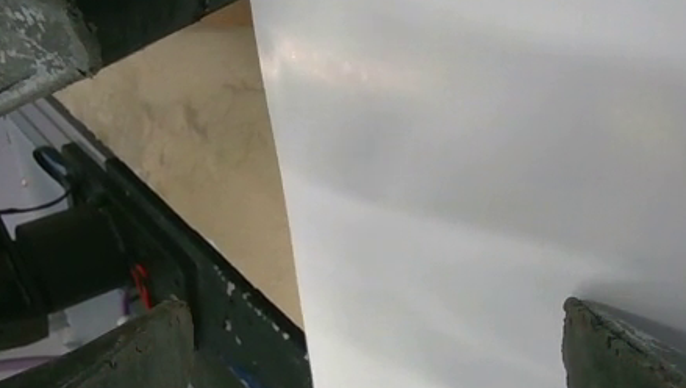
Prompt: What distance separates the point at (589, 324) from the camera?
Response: 12.6 centimetres.

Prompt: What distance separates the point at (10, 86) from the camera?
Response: 13.5 centimetres.

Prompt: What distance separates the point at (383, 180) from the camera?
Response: 18.9 centimetres.

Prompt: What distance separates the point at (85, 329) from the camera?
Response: 47.3 centimetres.

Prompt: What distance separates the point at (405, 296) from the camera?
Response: 19.8 centimetres.

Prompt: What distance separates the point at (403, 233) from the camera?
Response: 19.1 centimetres.

